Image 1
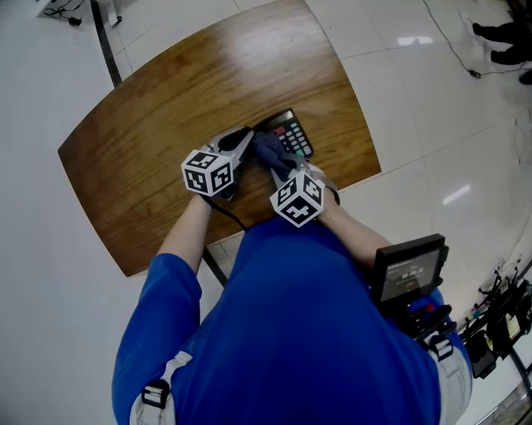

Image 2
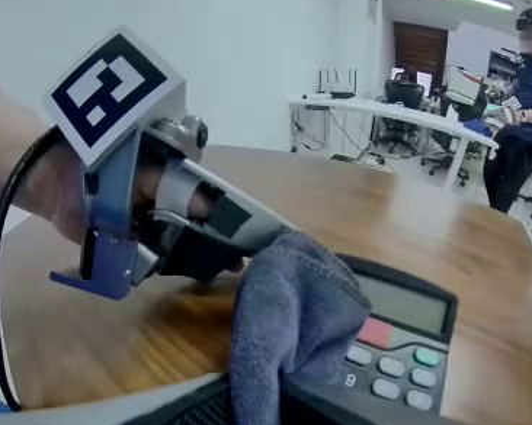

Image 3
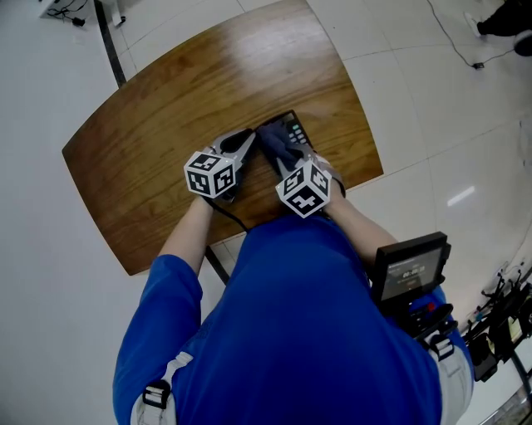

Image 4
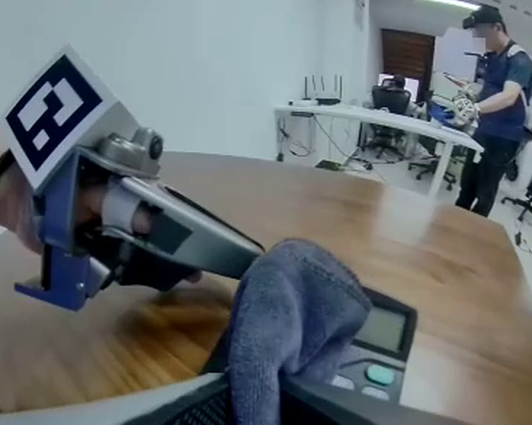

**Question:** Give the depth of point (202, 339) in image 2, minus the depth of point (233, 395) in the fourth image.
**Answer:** 56 mm.

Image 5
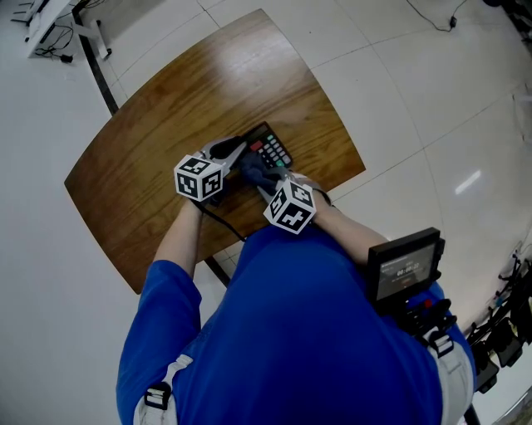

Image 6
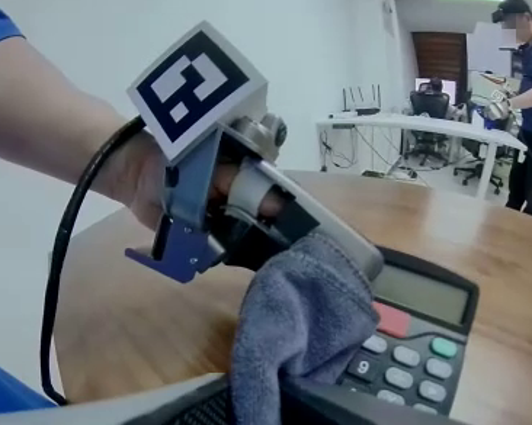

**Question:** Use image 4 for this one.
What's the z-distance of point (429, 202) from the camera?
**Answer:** 341 mm.

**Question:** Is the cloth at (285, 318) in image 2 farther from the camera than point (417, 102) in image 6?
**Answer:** No.

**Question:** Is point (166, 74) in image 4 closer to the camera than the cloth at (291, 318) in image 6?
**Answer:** No.

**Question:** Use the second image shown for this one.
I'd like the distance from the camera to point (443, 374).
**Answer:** 84 mm.

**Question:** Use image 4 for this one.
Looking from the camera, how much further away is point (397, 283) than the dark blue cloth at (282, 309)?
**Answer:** 94 mm.

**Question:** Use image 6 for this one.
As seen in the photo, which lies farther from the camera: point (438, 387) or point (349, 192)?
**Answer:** Point (349, 192).

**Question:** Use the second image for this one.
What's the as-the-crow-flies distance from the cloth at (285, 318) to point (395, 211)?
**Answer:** 268 mm.

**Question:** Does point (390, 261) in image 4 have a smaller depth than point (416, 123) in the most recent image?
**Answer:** Yes.

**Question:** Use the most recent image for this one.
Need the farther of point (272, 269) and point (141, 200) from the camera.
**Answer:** Point (141, 200).

